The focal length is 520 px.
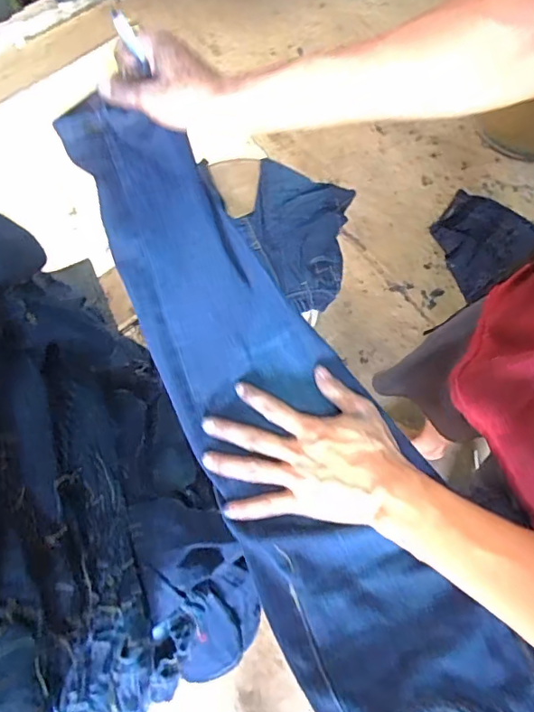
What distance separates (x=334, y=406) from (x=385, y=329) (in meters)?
1.06

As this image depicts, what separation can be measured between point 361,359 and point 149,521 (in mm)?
863

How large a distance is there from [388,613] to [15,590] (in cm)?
30.3

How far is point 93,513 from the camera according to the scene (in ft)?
2.33

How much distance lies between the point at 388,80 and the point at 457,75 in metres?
0.05

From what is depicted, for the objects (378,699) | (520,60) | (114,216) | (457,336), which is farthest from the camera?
(457,336)

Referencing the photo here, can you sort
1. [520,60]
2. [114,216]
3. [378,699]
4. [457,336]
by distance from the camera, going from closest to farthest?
[520,60], [378,699], [114,216], [457,336]

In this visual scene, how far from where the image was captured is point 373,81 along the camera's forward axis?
0.40 metres

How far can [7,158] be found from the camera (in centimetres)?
182.6

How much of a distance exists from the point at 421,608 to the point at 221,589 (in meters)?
0.66

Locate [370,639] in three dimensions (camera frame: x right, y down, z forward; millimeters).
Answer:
(86, 230, 432)

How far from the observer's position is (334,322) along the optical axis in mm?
1527

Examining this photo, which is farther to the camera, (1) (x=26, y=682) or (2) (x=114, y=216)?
(2) (x=114, y=216)

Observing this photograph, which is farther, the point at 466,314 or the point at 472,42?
the point at 466,314

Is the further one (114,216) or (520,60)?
(114,216)

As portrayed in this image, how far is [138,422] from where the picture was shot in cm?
98.9

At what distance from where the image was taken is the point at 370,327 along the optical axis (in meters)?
1.52

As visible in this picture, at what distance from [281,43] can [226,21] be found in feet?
0.77

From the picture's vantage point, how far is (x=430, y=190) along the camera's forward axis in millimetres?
1701

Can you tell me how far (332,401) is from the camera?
0.50 metres

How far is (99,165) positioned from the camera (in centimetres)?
48.3

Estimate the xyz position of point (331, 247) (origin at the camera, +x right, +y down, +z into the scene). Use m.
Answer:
(0.132, -0.224, 1.035)

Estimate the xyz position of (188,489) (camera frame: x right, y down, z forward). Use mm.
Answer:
(-143, 243, 976)
